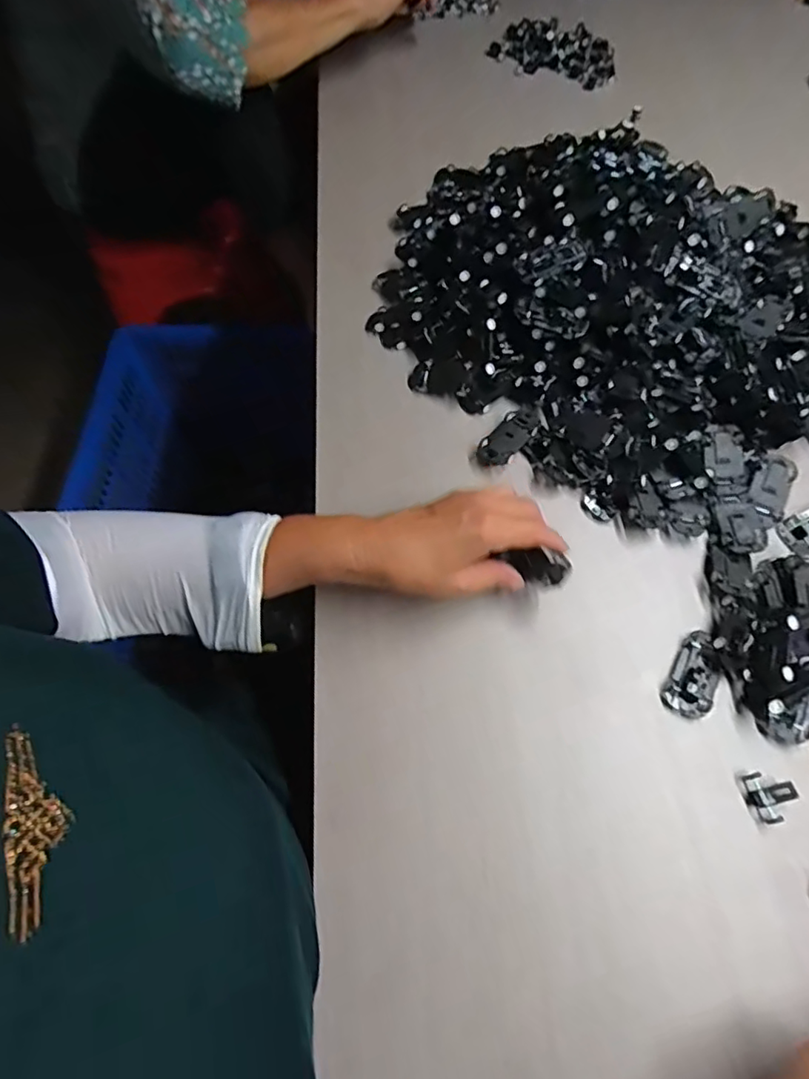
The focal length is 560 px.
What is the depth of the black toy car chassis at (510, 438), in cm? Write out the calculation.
Opposite edges: (536, 409), (479, 467)
Physical span ≈ 7.4 cm
Apparent span = √((536 - 479)² + (467 - 409)²) = 81 px
Depth = focal length · physical span / apparent span = 560 · 7.4 / 81 = 51.2 cm
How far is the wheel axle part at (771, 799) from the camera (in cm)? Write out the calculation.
Opposite edges: (740, 794), (799, 794)
Physical span ≈ 3.9 cm
Apparent span = 799 - 740 = 59 px
Depth = focal length · physical span / apparent span = 560 · 3.9 / 59 = 37.0 cm
